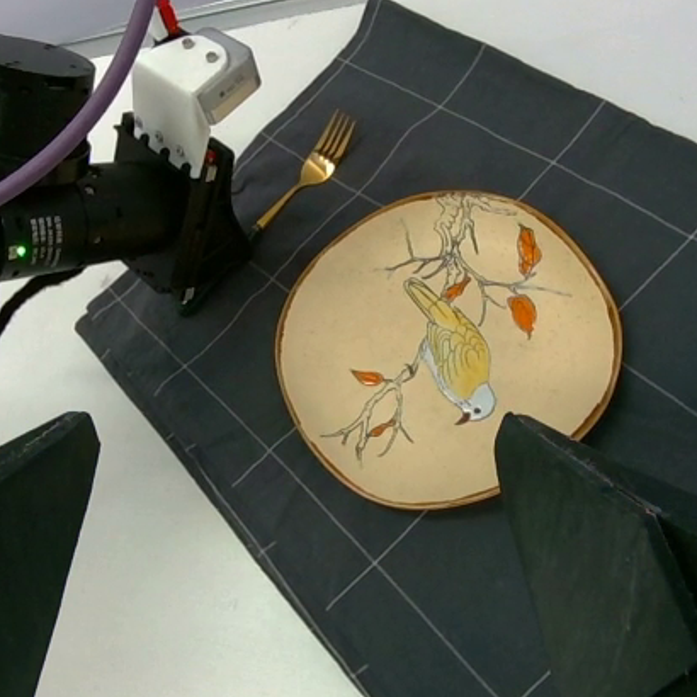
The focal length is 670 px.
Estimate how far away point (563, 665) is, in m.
0.110
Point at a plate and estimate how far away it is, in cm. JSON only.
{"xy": [454, 310], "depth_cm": 41.3}
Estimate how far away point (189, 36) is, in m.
0.361
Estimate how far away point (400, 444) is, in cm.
39.2
